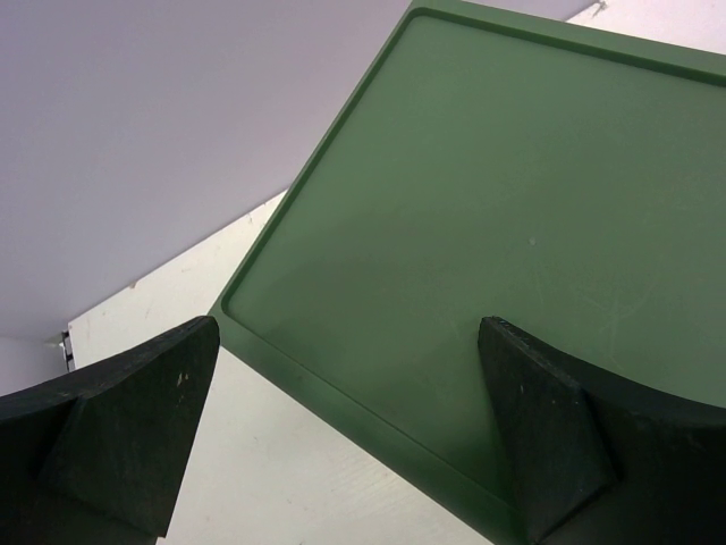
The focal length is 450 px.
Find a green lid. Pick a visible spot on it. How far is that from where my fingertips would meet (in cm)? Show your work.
Where the fingertips would meet: at (348, 327), depth ≈ 14.9 cm
Green lid: at (520, 169), depth ≈ 16.8 cm
Ahead = object depth − fingertip depth = 16.8 − 14.9 = 1.9 cm
Right of the fingertips ≈ 6.4 cm
Down from the fingertips ≈ -5.8 cm
Total distance = √(ahead² + right² + down²) = √(1.9² + 6.4² + (-5.8)²) = 8.8 cm
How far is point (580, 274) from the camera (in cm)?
15.0
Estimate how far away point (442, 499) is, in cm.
14.1
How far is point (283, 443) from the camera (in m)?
0.378
